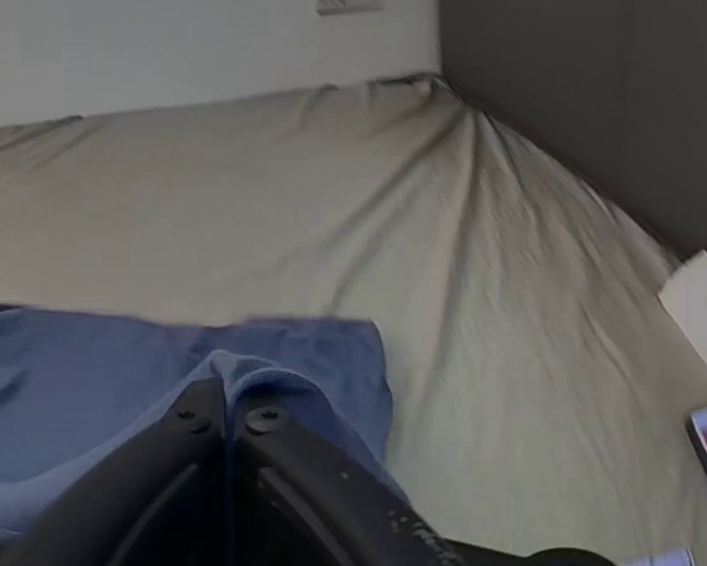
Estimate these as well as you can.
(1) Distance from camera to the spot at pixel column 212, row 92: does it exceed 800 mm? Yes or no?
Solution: Yes
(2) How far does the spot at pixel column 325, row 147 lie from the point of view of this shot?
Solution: 900 mm
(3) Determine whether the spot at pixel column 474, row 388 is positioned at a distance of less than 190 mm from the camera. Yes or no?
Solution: No
